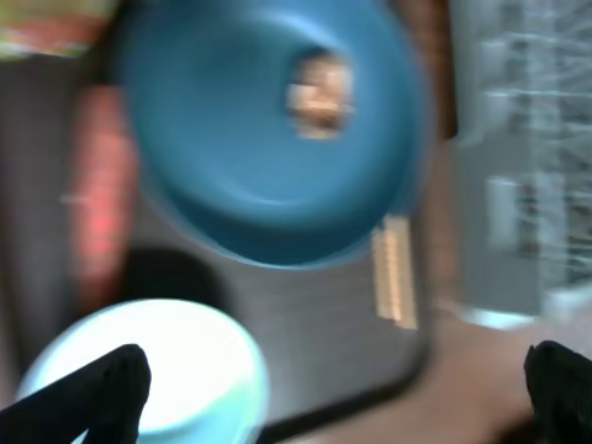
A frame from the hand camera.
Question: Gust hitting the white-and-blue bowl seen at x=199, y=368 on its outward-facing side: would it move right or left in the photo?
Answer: right

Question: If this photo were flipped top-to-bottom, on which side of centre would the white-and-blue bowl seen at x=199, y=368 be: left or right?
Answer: left

